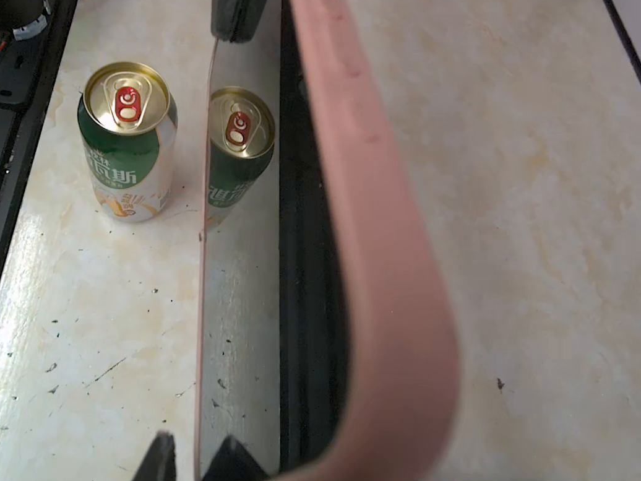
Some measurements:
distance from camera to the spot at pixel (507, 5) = 62.4 cm.
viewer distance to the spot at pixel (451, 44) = 55.4 cm.
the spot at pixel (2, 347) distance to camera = 25.6 cm.
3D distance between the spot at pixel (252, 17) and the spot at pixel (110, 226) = 25.4 cm.
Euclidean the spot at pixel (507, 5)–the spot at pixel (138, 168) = 57.5 cm.
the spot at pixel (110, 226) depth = 31.6 cm.
